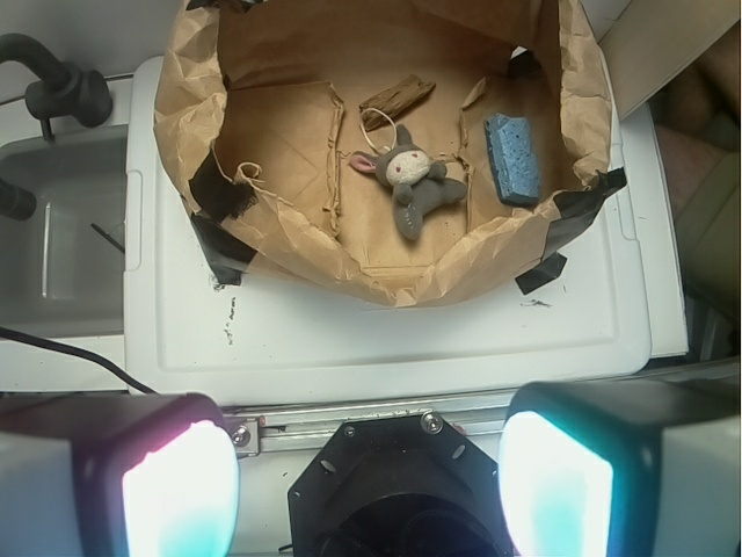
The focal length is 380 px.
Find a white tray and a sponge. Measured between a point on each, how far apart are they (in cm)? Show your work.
White tray: pixel (384, 344), depth ≈ 27.2 cm
Sponge: pixel (514, 158), depth ≈ 26.3 cm
Gap across the image ≈ 15.9 cm
Depth gap = 27.2 - 26.3 = 0.9 cm
Straight-line distance = √(gap across the image² + depth gap²) = √(15.9² + 0.9²) = 15.9 cm
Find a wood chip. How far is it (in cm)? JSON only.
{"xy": [398, 95], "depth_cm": 28.0}
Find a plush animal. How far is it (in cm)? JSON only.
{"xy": [410, 176], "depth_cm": 25.5}
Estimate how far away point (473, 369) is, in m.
0.270
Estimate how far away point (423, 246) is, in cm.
27.2
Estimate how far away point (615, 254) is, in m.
0.281
